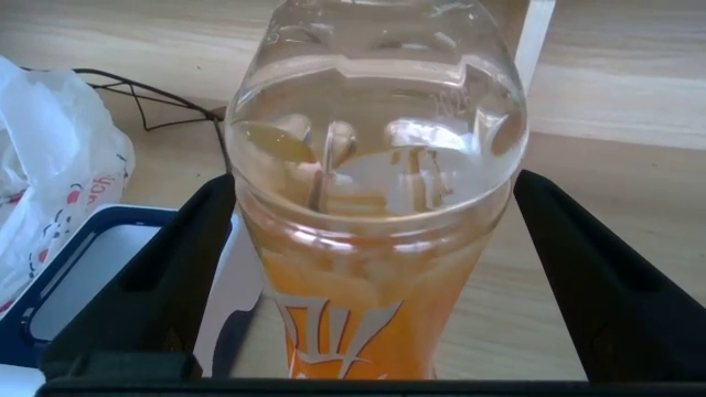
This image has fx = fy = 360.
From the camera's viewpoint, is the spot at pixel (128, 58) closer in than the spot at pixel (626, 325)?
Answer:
nope
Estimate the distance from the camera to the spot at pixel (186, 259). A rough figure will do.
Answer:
3 inches
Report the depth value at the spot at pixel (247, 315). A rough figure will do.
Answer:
9 inches
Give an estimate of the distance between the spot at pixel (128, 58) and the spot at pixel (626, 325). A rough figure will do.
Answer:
25 inches
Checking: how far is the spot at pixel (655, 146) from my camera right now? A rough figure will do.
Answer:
15 inches
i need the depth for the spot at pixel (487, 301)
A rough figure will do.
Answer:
9 inches
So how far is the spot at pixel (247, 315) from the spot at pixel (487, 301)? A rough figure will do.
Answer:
6 inches
